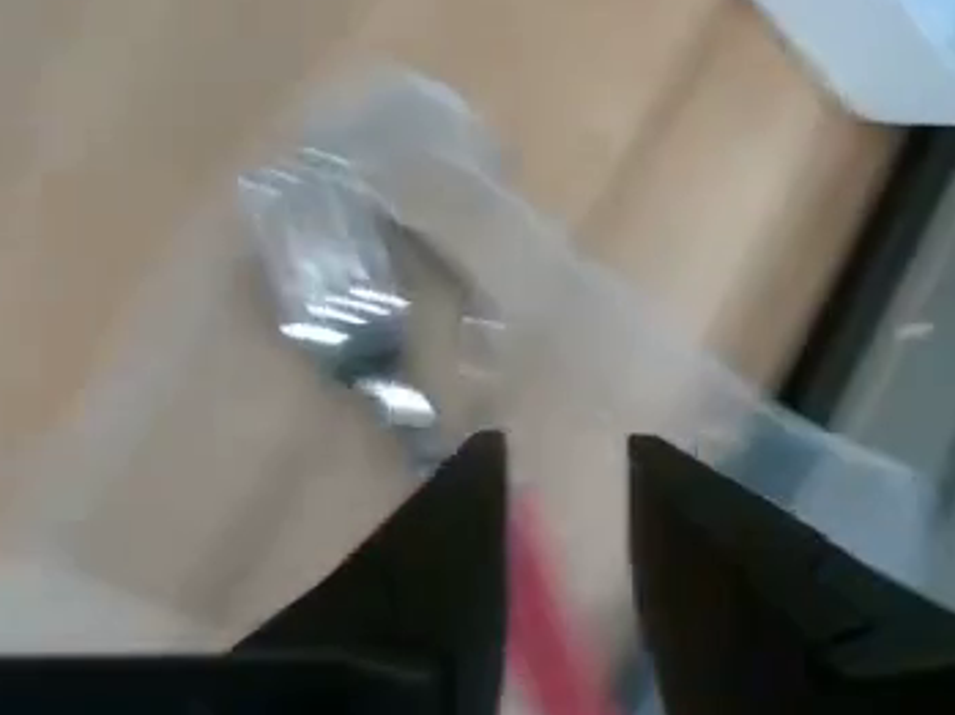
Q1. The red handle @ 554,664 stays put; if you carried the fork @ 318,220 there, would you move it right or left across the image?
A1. Right

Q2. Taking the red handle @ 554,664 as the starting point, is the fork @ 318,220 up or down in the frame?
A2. Up

